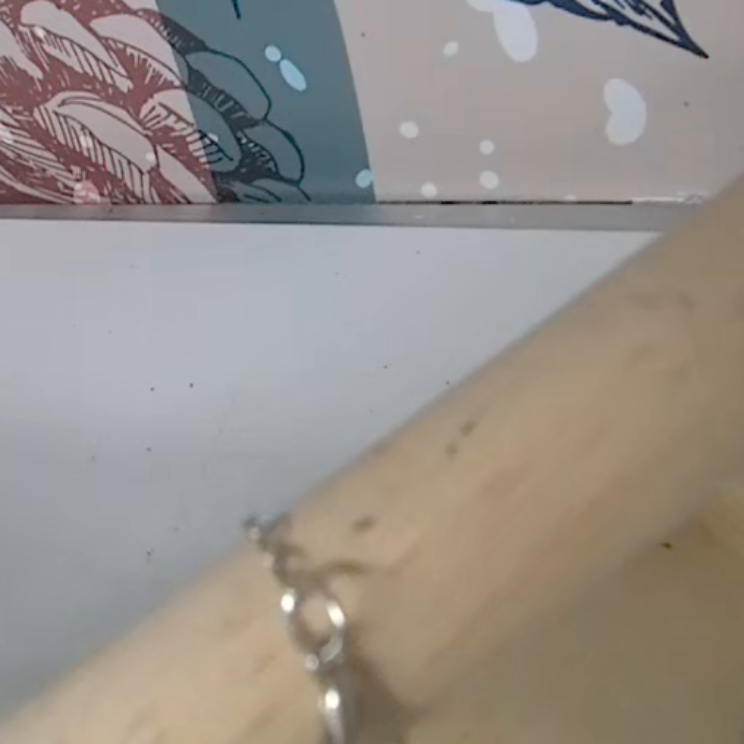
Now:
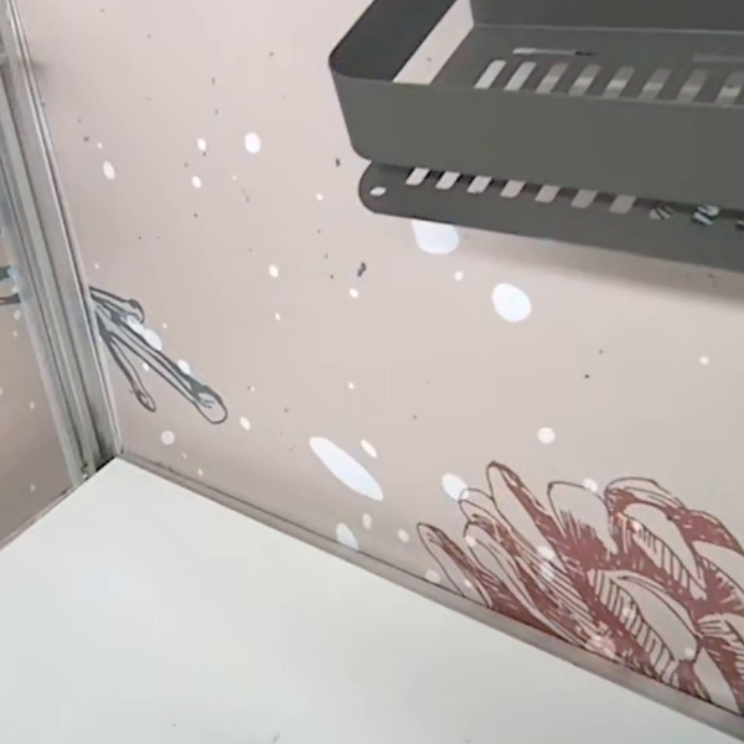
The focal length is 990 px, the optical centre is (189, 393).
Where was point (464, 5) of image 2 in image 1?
out of view
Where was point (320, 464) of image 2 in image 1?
out of view
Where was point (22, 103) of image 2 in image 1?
out of view
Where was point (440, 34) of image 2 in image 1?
out of view
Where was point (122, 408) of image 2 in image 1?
out of view
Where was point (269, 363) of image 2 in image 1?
out of view
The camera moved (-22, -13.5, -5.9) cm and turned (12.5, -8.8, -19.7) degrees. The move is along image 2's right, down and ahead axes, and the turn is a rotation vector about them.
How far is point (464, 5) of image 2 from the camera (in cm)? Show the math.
Match in image 1: out of view, so can't triangulate
Depth ≈ 45.7 cm
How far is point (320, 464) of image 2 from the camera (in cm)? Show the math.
Match in image 1: out of view, so can't triangulate
Depth ≈ 74.6 cm
